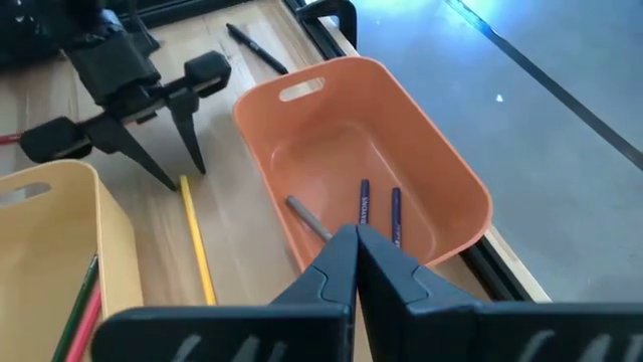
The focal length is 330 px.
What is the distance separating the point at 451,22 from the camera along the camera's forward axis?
1804 millimetres

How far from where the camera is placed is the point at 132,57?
0.902 ft

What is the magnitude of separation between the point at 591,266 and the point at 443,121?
2.485 ft

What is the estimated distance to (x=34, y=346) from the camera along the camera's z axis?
0.26m

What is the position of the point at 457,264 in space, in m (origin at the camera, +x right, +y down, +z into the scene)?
(0.114, 0.072, 0.284)

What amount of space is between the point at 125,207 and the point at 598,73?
6.755 feet

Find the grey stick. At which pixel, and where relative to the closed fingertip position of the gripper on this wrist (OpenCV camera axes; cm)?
(306, 218), offset (-2.9, 1.5, 19.8)

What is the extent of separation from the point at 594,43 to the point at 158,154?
7.215ft

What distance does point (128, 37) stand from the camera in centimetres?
27.3

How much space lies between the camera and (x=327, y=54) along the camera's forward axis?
41.9 centimetres

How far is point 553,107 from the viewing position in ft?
4.81

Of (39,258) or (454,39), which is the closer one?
(39,258)

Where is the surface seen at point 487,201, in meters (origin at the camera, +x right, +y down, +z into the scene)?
(0.112, 0.013, 0.226)

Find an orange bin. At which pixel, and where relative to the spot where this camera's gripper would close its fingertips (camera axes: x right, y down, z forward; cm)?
[442, 171], offset (8.4, -2.8, 15.8)

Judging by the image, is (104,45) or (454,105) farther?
(454,105)

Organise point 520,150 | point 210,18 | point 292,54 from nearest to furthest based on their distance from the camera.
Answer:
point 292,54, point 210,18, point 520,150

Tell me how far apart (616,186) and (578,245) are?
0.34m

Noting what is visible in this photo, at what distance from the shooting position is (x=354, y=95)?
333mm

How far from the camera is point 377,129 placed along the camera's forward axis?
13.45 inches
